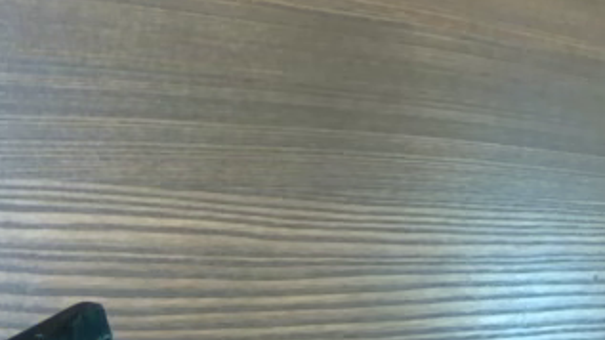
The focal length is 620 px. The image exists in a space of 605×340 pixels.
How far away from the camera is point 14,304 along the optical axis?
310 millimetres

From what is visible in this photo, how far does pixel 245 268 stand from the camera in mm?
344

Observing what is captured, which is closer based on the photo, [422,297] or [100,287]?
[100,287]

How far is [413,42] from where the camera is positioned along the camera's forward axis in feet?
1.349

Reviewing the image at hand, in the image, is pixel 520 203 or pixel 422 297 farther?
pixel 520 203

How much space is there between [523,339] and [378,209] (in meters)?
0.127

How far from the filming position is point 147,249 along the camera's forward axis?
0.332 m

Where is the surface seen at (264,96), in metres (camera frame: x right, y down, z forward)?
(-0.021, -0.043, 0.369)

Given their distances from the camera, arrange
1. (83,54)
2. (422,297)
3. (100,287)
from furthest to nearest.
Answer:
(422,297)
(83,54)
(100,287)

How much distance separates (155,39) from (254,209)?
109 mm

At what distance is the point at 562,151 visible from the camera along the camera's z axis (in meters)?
0.431

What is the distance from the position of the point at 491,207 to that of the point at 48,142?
10.31 inches

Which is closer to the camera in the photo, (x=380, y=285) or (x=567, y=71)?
(x=380, y=285)

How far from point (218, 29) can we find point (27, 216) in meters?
0.140

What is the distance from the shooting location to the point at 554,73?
44.6cm

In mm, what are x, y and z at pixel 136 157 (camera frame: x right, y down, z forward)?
(-84, -7, 340)

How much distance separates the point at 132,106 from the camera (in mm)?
345

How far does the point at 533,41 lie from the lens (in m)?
0.446

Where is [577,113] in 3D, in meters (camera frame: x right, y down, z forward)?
(0.209, -0.042, 0.444)

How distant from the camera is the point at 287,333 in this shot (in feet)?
1.127

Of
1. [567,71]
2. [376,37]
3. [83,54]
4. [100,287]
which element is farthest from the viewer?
[567,71]

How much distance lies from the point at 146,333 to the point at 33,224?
7.4 centimetres

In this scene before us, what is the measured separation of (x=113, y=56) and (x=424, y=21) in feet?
0.661
